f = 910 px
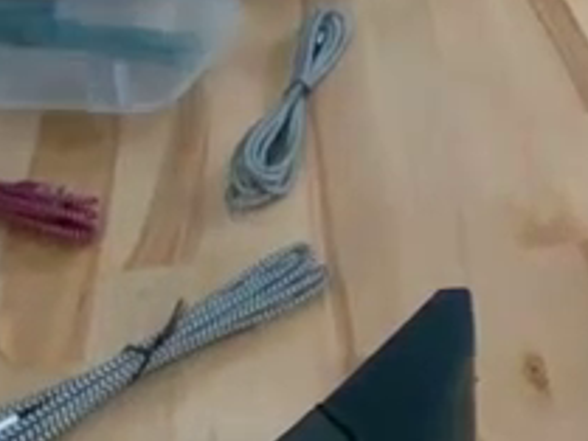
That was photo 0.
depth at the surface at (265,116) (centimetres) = 47
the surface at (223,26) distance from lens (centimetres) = 55
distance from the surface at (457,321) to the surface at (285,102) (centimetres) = 39
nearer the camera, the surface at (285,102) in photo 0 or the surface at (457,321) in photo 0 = surface at (457,321) in photo 0
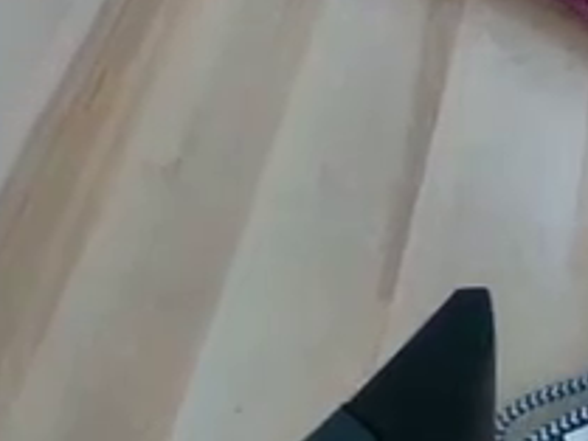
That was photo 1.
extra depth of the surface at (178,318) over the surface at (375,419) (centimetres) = 18
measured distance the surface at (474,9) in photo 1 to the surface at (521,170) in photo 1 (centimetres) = 6
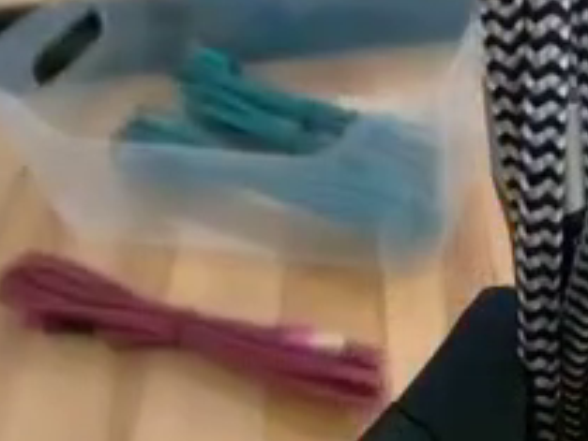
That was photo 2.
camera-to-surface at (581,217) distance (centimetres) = 8
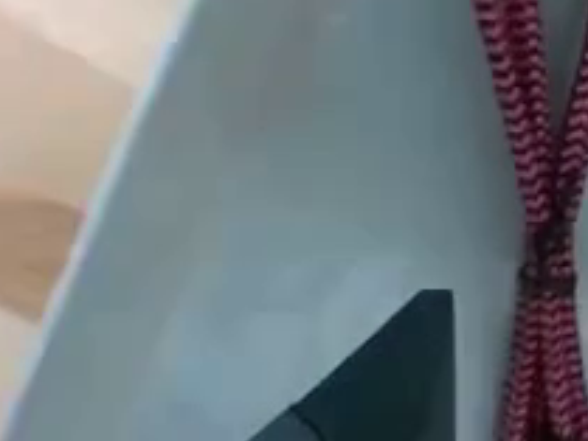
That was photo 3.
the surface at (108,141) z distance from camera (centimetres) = 16
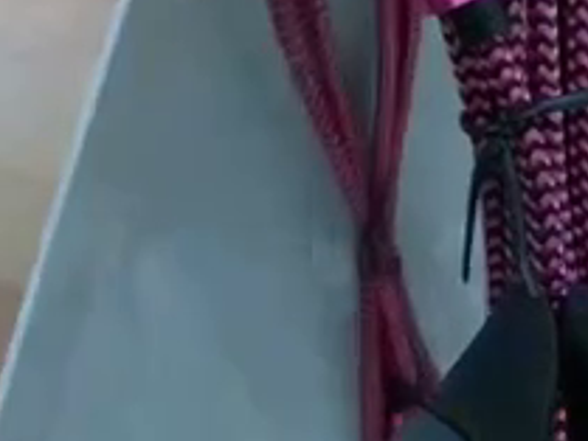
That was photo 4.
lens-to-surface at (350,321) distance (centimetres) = 20
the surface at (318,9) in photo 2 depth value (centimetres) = 51
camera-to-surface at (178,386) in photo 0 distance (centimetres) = 36
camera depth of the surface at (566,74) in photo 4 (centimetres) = 11
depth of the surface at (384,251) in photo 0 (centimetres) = 41
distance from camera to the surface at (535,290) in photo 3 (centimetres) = 14
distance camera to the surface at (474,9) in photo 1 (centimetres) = 28
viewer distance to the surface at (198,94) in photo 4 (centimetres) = 19
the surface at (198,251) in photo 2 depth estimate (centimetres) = 40
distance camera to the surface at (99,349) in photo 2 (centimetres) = 37
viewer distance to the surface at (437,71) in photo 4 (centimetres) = 19
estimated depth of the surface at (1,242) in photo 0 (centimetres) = 44
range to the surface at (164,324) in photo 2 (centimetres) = 35
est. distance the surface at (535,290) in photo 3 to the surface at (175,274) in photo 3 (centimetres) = 6
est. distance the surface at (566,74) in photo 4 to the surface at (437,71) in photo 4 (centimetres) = 8
